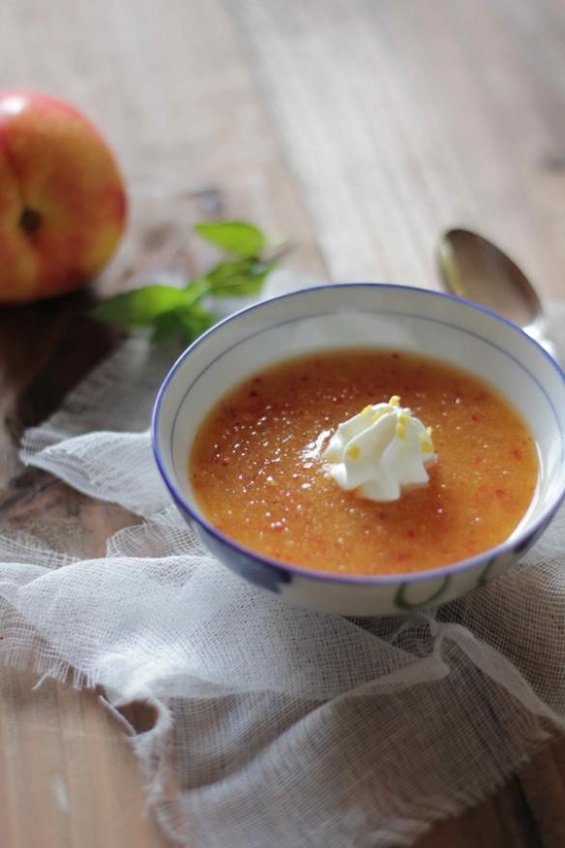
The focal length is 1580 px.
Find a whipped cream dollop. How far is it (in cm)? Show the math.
Position in the image: (380, 451)
Endpoints: (329, 469), (431, 436)
Apparent size = √((431 − 329)² + (469 − 436)²) = 107 px
Actual size ≈ 3.0 cm
Distance from the camera = focal length × actual size ÷ apparent size = 1580 × 3.0 ÷ 107 = 44.3 cm
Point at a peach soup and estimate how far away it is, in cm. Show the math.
Position in the image: (363, 465)
Endpoints: (189, 459), (537, 468)
Apparent size = √((537 − 189)² + (468 − 459)²) = 348 px
Actual size ≈ 10.0 cm
Distance from the camera = focal length × actual size ÷ apparent size = 1580 × 10.0 ÷ 348 = 45.4 cm
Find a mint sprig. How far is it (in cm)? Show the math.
Position in the image: (190, 296)
Endpoints: (108, 323), (267, 244)
Apparent size = √((267 − 108)² + (323 − 244)²) = 178 px
Actual size ≈ 6.1 cm
Distance from the camera = focal length × actual size ÷ apparent size = 1580 × 6.1 ÷ 178 = 54.1 cm
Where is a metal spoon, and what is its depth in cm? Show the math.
Position in the image: (490, 282)
Endpoints: (442, 237), (554, 348)
Apparent size = √((554 − 442)² + (348 − 237)²) = 158 px
Actual size ≈ 5.5 cm
Distance from the camera = focal length × actual size ÷ apparent size = 1580 × 5.5 ÷ 158 = 55.0 cm
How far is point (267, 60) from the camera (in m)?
0.67
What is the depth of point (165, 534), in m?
0.47
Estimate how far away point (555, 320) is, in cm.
54.1
